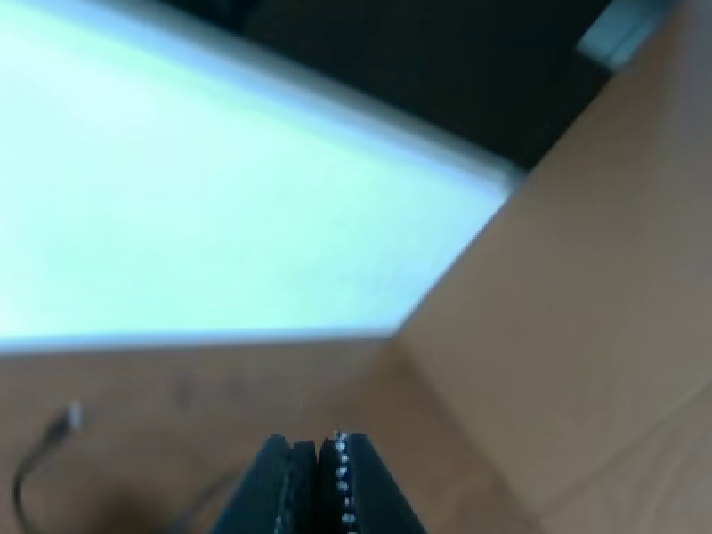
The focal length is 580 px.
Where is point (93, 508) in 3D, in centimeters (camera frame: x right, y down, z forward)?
(-25.4, 23.3, 54.1)

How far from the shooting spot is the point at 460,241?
3.477ft

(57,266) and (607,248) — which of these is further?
(607,248)

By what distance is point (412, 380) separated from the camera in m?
1.11

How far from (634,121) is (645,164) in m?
0.07

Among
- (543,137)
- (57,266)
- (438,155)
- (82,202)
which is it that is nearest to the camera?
(82,202)

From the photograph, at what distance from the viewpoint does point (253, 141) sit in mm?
602

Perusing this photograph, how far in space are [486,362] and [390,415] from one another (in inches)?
8.03

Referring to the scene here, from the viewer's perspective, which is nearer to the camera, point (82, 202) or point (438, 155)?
point (82, 202)

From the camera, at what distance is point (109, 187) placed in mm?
532

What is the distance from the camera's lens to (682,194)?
34.23 inches

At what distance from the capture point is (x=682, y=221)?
0.87 metres

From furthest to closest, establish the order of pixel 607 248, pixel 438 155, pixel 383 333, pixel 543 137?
pixel 383 333, pixel 543 137, pixel 607 248, pixel 438 155

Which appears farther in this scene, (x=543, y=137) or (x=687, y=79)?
(x=543, y=137)

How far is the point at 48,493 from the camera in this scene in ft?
1.72

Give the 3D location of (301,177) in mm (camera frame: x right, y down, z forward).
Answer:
(-66, -107, 687)

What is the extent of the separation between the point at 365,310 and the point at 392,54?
0.46m

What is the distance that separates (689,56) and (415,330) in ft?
2.08

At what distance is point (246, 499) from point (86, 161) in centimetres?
49.7

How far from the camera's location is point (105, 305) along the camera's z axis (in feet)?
2.10

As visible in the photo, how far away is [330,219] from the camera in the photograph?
0.79 m

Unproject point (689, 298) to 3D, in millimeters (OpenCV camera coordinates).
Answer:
(479, 45, 862)

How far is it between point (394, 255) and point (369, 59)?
1.103 ft
